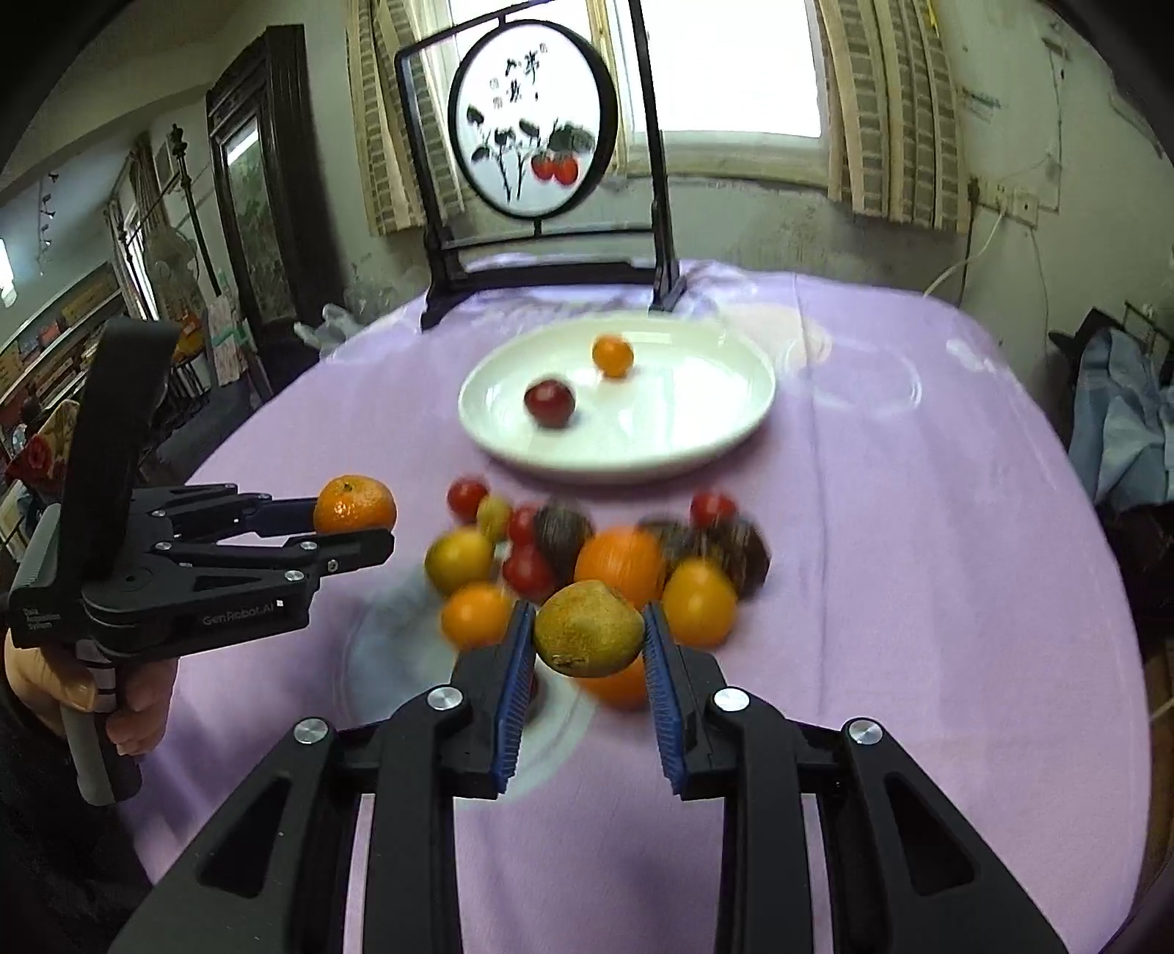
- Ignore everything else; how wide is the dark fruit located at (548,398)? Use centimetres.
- 3.6cm or so.
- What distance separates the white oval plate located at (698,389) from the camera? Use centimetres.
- That's 37.0cm.
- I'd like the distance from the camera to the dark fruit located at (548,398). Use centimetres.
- About 33.4cm.
